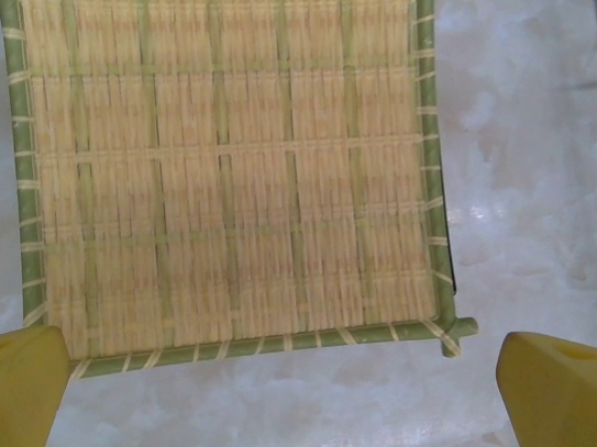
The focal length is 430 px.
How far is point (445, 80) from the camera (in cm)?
25.4
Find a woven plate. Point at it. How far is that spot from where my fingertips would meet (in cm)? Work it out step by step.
Where the fingertips would meet: at (283, 351), depth ~ 9.4 cm
Woven plate: at (224, 96), depth ~ 22.0 cm
Ahead = object depth - fingertip depth = 22.0 - 9.4 = 12.6 cm
Right of the fingertips ~ -2.9 cm
Down from the fingertips ~ -8.4 cm
Straight-line distance = sqrt(ahead**2 + right**2 + down**2) = sqrt(12.6**2 + (-2.9)**2 + (-8.4)**2) = 15.4 cm
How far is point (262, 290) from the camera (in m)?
0.222
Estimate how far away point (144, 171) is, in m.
0.214
